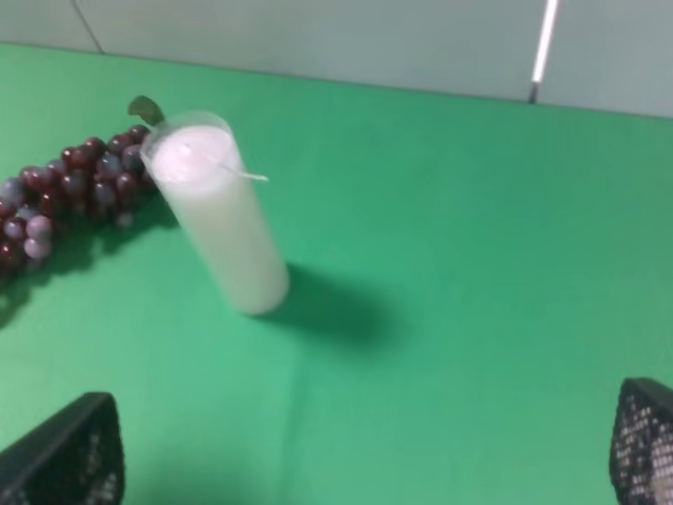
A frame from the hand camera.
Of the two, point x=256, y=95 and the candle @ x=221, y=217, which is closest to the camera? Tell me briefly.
the candle @ x=221, y=217
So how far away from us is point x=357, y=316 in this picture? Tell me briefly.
Looks like 0.446 meters.
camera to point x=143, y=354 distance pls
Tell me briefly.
Roughly 0.450 meters from the viewpoint.
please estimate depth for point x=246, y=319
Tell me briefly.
Estimated at 0.455 meters.
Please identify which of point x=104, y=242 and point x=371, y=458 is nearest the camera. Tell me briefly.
It's point x=371, y=458.
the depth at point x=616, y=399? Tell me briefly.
Its depth is about 0.396 meters.
